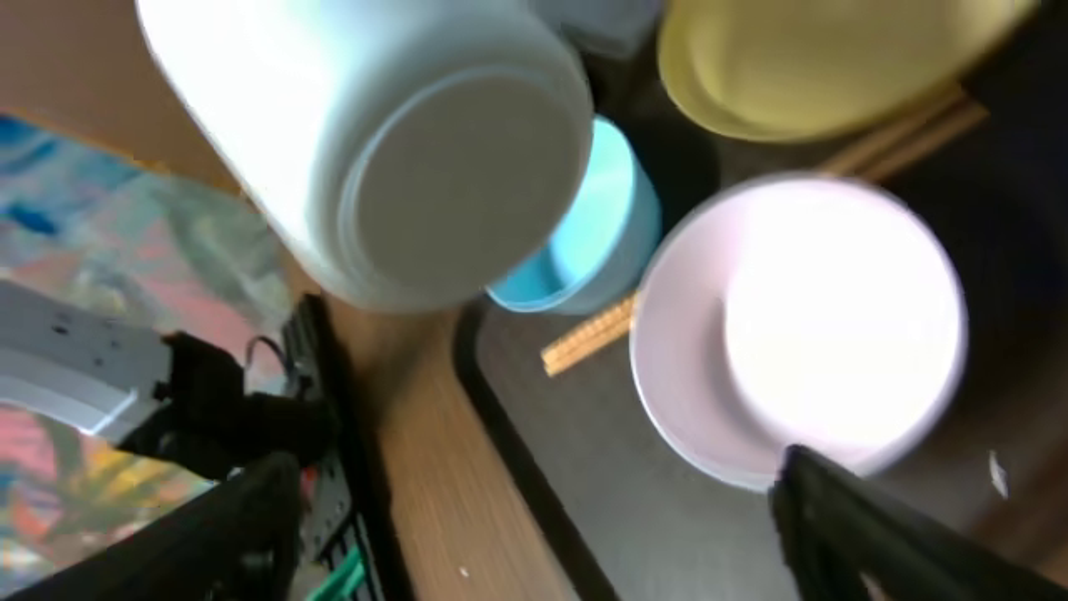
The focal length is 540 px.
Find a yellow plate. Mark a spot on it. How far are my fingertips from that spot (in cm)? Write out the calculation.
Where the fingertips would meet: pixel (527, 497), depth ≈ 9.5 cm
Yellow plate: pixel (785, 69), depth ≈ 28.4 cm
Forward = object depth − fingertip depth = 28.4 − 9.5 = 18.9 cm
Right of the fingertips ≈ 13.5 cm
Down from the fingertips ≈ -15.6 cm
Total distance = √(forward² + right² + down²) = √(18.9² + 13.5² + (-15.6)²) = 28.0 cm
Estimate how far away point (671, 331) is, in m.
0.246
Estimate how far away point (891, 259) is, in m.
0.189
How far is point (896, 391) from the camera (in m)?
0.200
